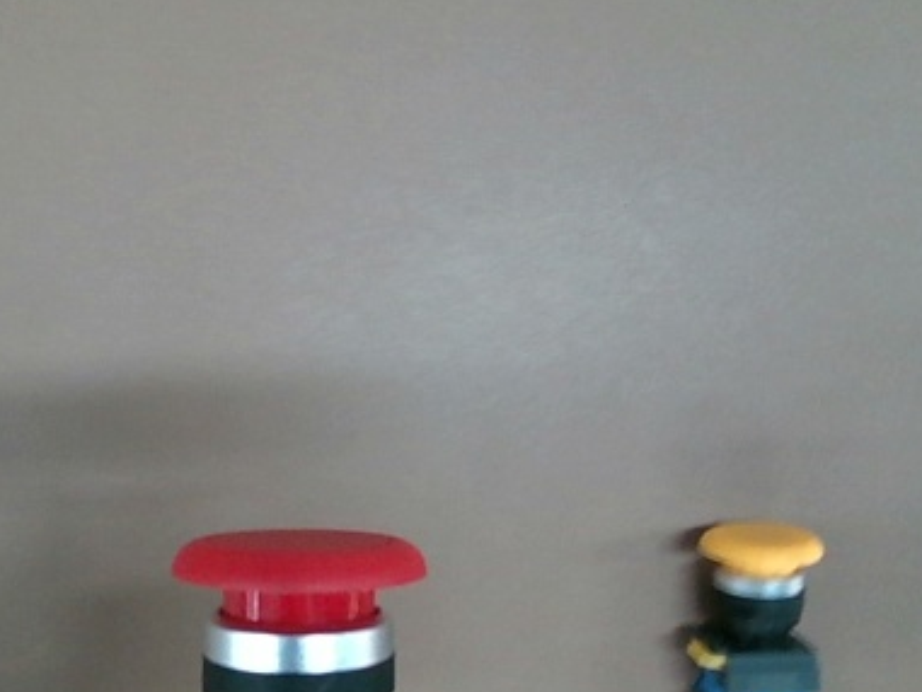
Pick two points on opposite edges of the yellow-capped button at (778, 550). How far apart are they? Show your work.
True size ≈ 3.9 cm
Edge pixels: (698, 550), (823, 550)
Apparent size = 823 − 698 = 125 px
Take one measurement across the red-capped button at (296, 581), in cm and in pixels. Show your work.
True size ≈ 3.3 cm
Edge pixels: (187, 581), (412, 581)
Apparent size = 412 − 187 = 225 px
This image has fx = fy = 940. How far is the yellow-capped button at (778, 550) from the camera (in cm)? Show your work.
Depth = focal length × true size / apparent size = 940 × 3.9 / 125 = 29.3 cm
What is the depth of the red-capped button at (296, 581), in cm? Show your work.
Depth = focal length × true size / apparent size = 940 × 3.3 / 225 = 13.8 cm
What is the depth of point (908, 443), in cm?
33.0
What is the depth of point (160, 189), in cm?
31.1
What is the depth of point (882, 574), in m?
0.333
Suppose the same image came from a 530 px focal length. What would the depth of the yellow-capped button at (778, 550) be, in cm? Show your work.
Depth = focal length × true size / apparent size = 530 × 3.9 / 125 = 16.5 cm
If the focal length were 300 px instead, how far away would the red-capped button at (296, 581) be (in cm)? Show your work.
Depth = focal length × true size / apparent size = 300 × 3.3 / 225 = 4.4 cm
